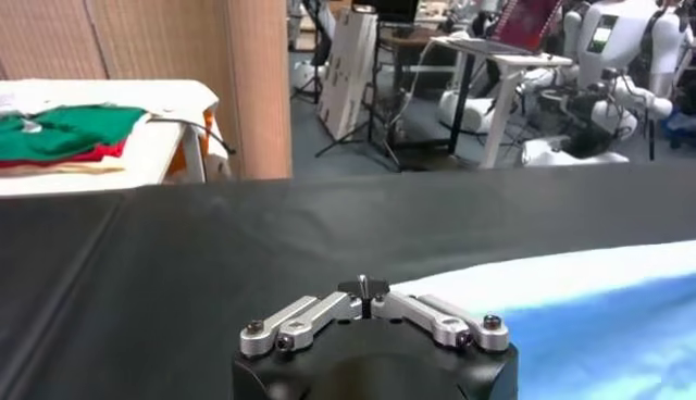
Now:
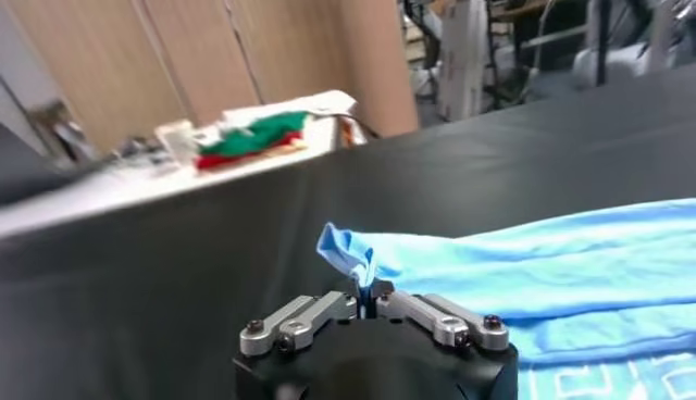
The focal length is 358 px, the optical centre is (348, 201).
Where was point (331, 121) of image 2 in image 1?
[174, 130]
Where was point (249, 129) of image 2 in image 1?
[38, 123]
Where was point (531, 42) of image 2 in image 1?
[410, 68]
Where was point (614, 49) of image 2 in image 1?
[471, 97]
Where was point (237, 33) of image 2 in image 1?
out of view
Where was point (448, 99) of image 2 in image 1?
[329, 103]
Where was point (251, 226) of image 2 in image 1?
out of view
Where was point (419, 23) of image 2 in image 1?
[314, 16]
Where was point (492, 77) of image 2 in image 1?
[371, 96]
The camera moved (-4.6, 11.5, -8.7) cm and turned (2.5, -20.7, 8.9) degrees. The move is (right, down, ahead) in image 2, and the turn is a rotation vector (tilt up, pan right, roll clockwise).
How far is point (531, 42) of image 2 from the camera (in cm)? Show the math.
Match in image 1: (410, 68)
Lens distortion: small
Corrected for the turn = (410, 68) rotated by (-2.5, 20.7, -8.9) degrees = (532, 50)
Shift in y = 50 - 42 = 8 px, too small to triangulate
Depth ≈ 342.4 cm
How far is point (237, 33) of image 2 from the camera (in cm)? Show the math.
Match in image 1: out of view, so can't triangulate
Depth ≈ 153.9 cm
